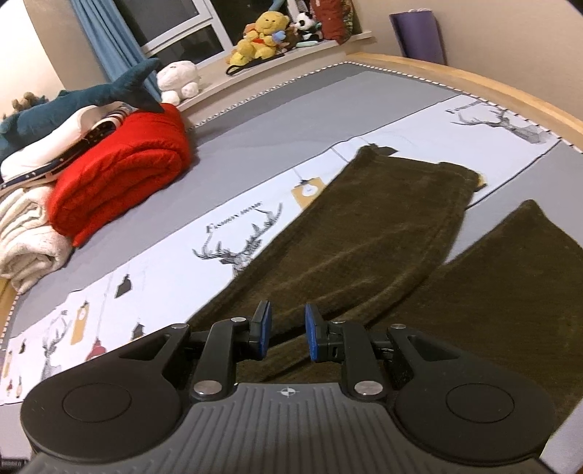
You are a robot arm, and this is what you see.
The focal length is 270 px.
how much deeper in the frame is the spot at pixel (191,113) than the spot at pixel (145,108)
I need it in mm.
349 millimetres
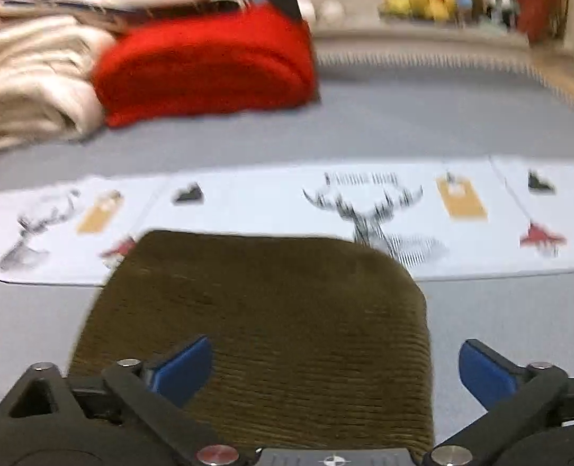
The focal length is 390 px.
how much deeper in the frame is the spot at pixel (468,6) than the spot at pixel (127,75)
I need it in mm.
344 millimetres
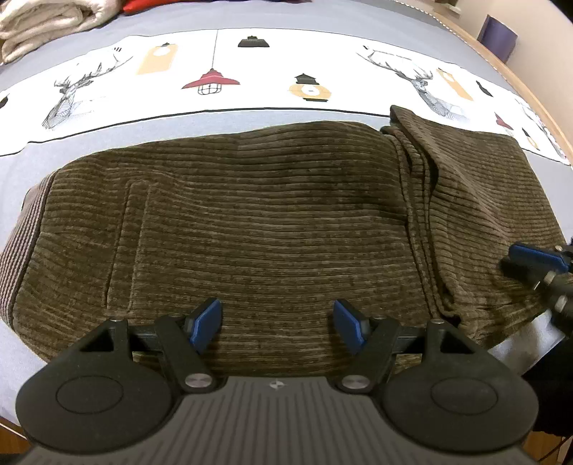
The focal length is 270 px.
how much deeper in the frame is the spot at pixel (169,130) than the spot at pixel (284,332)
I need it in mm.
94 millimetres
